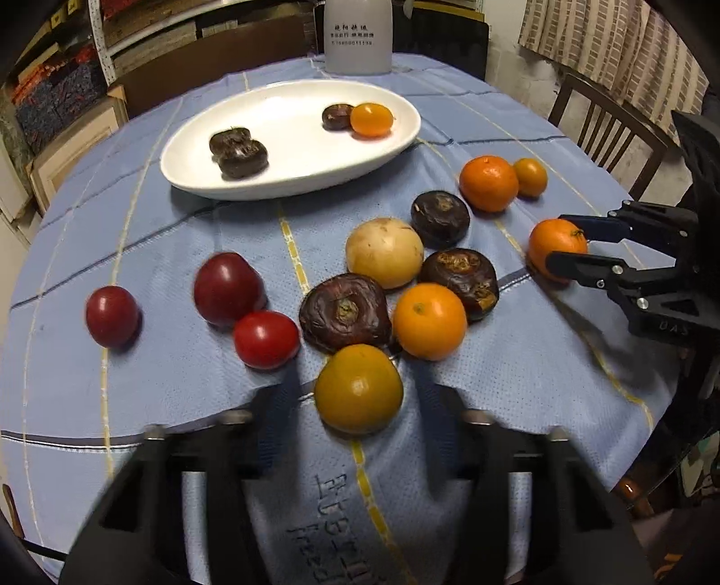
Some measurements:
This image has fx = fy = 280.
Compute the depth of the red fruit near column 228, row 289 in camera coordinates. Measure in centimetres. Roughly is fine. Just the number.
12
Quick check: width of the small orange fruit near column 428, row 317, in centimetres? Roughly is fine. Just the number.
3
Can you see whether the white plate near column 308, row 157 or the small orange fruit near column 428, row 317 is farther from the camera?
white plate
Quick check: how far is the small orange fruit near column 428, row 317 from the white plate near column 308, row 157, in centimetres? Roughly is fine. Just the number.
19
